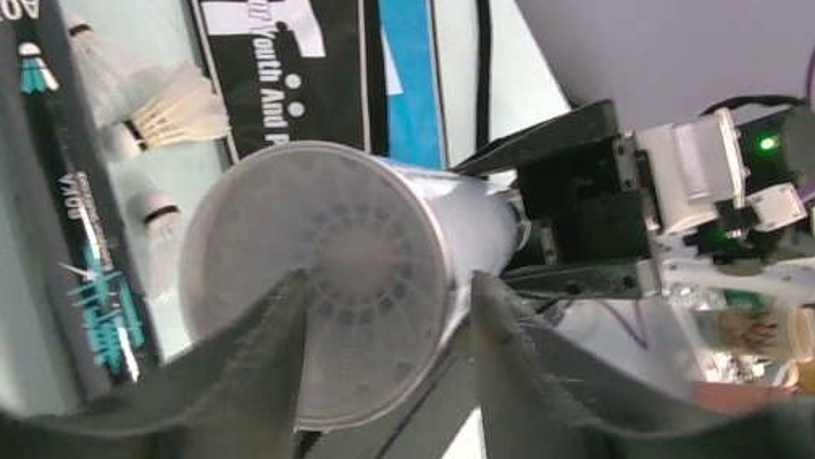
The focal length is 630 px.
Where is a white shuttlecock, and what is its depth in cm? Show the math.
Position in the image: (155, 209)
Opposite edges: (153, 188), (171, 294)
Size in pixels = sqrt((171 - 153)**2 + (294 - 188)**2) = 108 px
Real size ~ 8.1 cm
Depth = focal length * real size / size in pixels = 630 * 8.1 / 108 = 47.2 cm
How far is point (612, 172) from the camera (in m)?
0.365
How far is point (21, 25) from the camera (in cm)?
38.0
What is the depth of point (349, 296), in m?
0.159
